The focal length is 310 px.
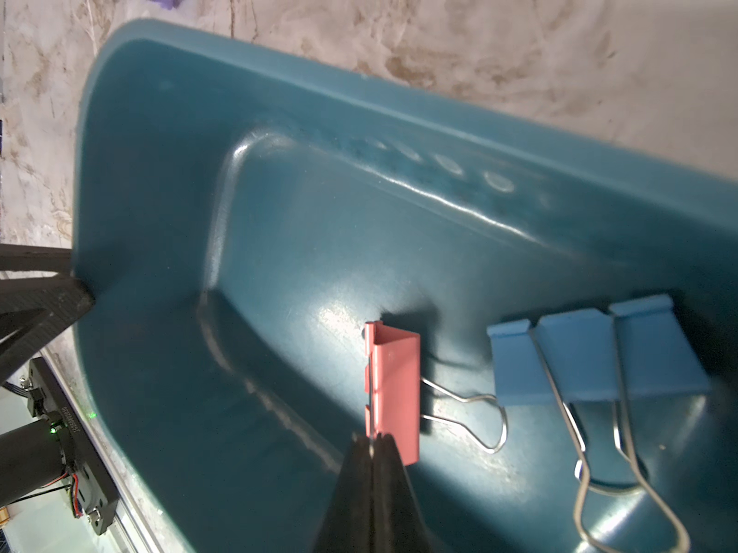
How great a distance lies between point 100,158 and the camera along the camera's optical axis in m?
0.13

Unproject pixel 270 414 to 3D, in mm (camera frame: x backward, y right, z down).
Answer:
(-175, -55, 72)

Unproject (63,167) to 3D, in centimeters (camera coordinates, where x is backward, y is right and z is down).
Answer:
(-29.0, -28.2, -9.4)

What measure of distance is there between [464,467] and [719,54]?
0.484 feet

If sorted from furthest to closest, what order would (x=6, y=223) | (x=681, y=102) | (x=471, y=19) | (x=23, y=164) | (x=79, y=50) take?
(x=6, y=223), (x=23, y=164), (x=79, y=50), (x=471, y=19), (x=681, y=102)

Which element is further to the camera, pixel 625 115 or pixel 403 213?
pixel 403 213

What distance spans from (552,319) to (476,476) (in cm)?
7.0

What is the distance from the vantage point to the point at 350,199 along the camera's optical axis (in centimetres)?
13.8

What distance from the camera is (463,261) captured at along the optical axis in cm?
11.7

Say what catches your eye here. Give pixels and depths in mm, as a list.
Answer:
- pink binder clip (395, 388): 115 mm
- blue binder clip (598, 355): 89 mm

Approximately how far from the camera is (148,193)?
0.495 feet

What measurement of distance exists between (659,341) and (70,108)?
41.2cm

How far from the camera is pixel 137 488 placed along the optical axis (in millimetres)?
298

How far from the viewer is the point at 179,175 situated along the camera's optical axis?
0.16 meters

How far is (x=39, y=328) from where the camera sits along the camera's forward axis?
5.44 inches

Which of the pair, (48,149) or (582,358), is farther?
(48,149)

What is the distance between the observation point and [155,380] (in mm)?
168

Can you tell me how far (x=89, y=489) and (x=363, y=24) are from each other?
46.7 cm
